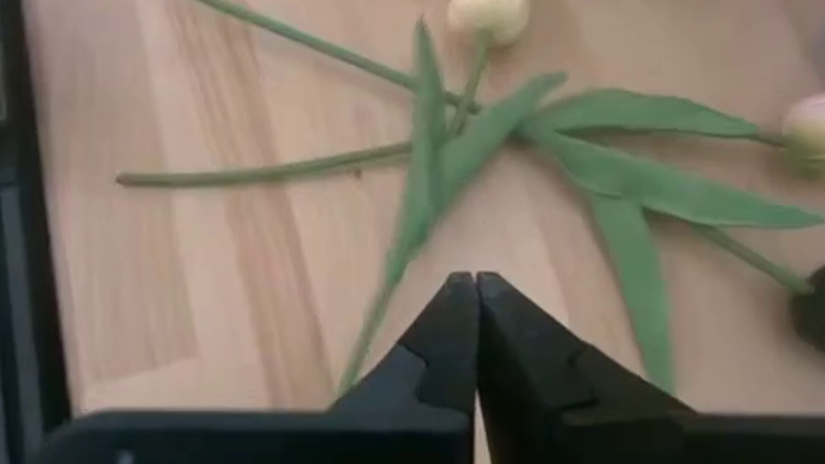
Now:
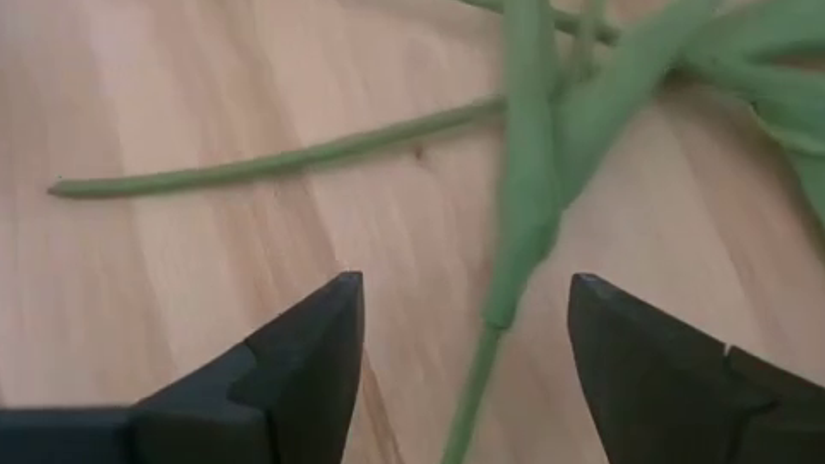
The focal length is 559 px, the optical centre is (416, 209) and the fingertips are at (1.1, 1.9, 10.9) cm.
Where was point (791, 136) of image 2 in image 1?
[583, 181]
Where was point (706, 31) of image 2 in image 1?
[534, 113]
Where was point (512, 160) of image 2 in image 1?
[411, 181]
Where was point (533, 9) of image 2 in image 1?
[430, 92]
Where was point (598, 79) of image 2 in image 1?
[462, 138]
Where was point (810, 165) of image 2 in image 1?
[595, 199]
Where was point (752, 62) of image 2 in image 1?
[561, 134]
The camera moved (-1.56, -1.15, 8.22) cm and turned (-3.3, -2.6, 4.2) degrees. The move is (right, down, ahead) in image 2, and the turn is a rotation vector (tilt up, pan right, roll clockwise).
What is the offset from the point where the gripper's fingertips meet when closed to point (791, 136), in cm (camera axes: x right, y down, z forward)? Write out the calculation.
In image 1: (583, 181)
Lens distortion: small
Without the rotation = (583, 181) rotated by (3.3, 2.6, -4.2) degrees = (608, 135)
Parallax in x = 608 − 791 = -183 px
Pixels from centre = 608 − 416 = 192 px
Depth = (focal length × move right − pixels from centre × move ahead) ÷ parallax = (559 × (-1.56) − 192 × 8.22) ÷ (-183) = (-872.04 − 1578.24) ÷ (-183) = -2450.28 ÷ (-183) = 13.4 cm
Right of the camera = (x − centre x) × depth ÷ focal length = (791 − 416) × 13.4 ÷ 559 = 9.0 cm
Down from the camera = (y − centre y) × depth ÷ focal length = (136 − 209) × 13.4 ÷ 559 = -1.7 cm
Offset = (right, down, depth) − fingertips = (9.0, -1.7, 13.4) − (1.1, 1.9, 10.9) = (7.9, -3.6, 2.5) cm
Between the fingers? no
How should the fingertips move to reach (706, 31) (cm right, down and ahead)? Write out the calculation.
In image 1: (534, 113)
Lens distortion: small
Without the rotation = (534, 113) rotated by (3.3, 2.6, -4.2) degrees = (554, 69)
Parallax in x = 554 − 706 = -152 px
Pixels from centre = 554 − 416 = 138 px
Depth = (focal length × move right − pixels from centre × move ahead) ÷ parallax = (559 × (-1.56) − 138 × 8.22) ÷ (-152) = (-872.04 − 1134.36) ÷ (-152) = -2006.4 ÷ (-152) = 13.2 cm
Right of the camera = (x − centre x) × depth ÷ focal length = (706 − 416) × 13.2 ÷ 559 = 6.8 cm
Down from the camera = (y − centre y) × depth ÷ focal length = (31 − 209) × 13.2 ÷ 559 = -4.2 cm
Offset = (right, down, depth) − fingertips = (6.8, -4.2, 13.2) − (1.1, 1.9, 10.9) = (5.7, -6.1, 2.3) cm
Between the fingers? no
